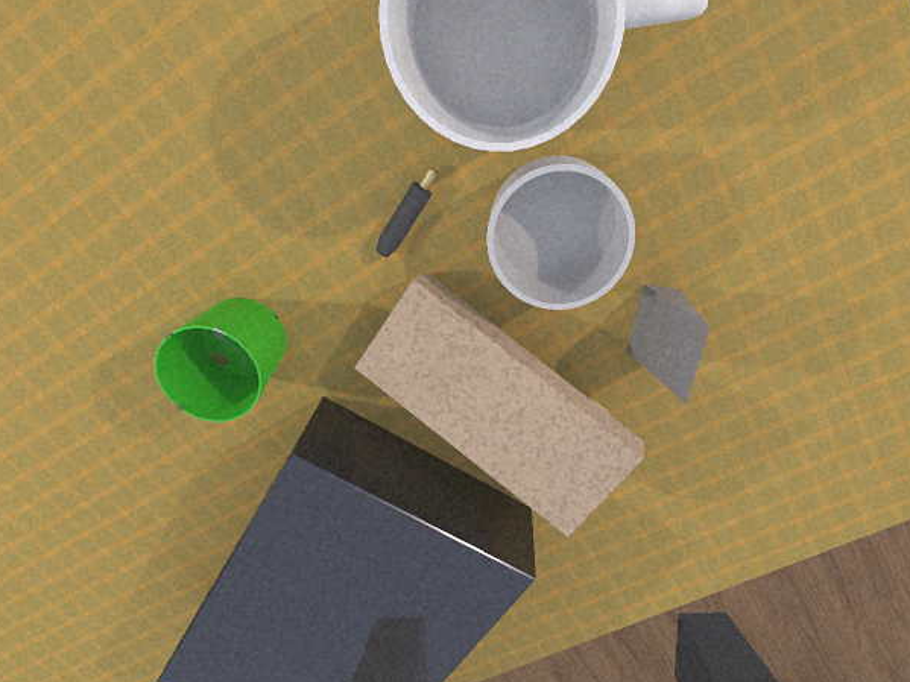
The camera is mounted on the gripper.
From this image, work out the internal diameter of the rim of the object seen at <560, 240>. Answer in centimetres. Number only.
6.3
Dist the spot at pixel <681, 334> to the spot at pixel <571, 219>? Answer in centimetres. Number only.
8.0
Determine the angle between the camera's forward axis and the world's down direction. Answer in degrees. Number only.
24
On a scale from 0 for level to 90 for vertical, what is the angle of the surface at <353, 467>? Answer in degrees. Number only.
90
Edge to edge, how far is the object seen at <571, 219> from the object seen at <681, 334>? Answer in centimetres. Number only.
2.6
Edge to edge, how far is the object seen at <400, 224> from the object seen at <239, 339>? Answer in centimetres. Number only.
7.2
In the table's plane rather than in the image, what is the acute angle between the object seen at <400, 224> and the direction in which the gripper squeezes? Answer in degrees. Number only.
54
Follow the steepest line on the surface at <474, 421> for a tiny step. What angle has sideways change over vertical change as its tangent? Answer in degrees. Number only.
75
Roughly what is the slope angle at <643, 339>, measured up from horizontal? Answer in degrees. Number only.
71
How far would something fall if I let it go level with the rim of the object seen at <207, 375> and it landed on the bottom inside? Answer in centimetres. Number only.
4.5
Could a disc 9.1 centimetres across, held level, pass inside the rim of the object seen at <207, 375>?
no
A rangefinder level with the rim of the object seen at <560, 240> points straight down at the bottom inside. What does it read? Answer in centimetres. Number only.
3.4
